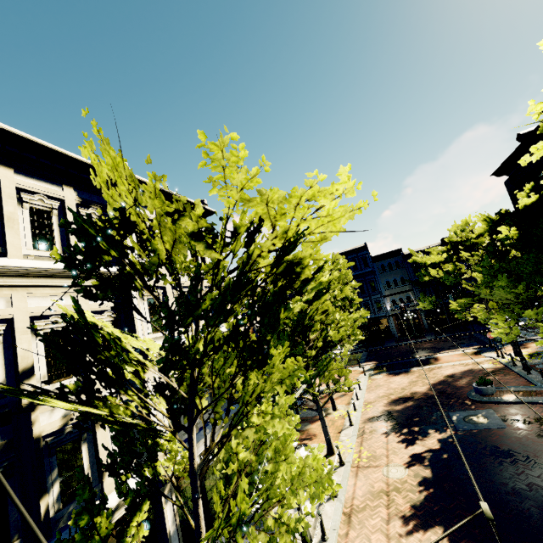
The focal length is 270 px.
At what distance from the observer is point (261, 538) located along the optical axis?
5.59m

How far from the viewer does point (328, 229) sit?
18.5 feet

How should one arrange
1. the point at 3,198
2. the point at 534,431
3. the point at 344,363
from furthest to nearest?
the point at 344,363, the point at 534,431, the point at 3,198

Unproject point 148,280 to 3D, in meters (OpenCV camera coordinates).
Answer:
(-2.49, 0.18, 5.52)

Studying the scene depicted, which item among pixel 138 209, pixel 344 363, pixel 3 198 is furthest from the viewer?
pixel 344 363

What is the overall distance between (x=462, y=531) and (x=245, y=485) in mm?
8704

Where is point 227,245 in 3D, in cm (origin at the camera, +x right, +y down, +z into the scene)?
(-84, -50, 524)

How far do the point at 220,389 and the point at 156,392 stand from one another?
170cm

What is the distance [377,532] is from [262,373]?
7158 millimetres

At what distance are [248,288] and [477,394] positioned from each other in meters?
18.0

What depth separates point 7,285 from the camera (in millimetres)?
6848

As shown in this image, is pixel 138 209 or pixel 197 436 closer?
pixel 138 209

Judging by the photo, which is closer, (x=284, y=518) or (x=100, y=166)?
(x=100, y=166)

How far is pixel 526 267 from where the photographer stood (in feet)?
37.0

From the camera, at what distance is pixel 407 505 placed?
9.62 meters

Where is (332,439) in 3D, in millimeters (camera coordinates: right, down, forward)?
(3091, 8583, 13836)

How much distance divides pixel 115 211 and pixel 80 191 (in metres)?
5.64

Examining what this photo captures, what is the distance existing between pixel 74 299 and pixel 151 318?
556cm

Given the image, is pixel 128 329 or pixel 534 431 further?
pixel 534 431

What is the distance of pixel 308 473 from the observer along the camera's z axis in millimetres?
5820

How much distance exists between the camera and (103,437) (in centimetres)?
790

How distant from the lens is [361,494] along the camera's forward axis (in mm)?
10703

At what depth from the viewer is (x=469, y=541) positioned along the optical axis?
7.81 metres
